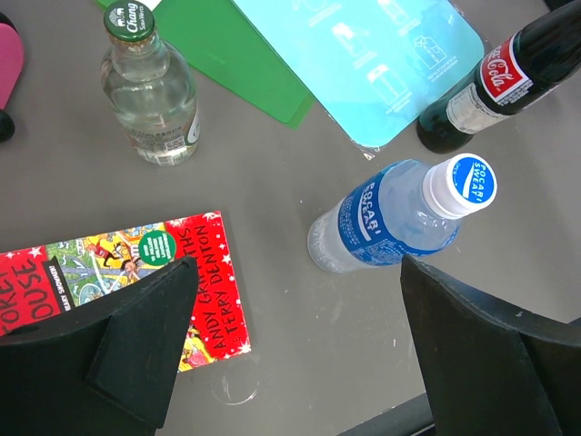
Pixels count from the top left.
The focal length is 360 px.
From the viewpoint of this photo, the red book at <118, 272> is 12 inches away.
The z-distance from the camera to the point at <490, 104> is 12 inches.
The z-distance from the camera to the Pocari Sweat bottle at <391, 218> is 8 inches.
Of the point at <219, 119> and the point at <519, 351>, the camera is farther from the point at <219, 119>.
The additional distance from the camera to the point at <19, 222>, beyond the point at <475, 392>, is 9 inches.
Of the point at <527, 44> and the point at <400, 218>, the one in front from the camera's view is the point at <400, 218>.
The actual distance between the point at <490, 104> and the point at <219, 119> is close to 10 inches.
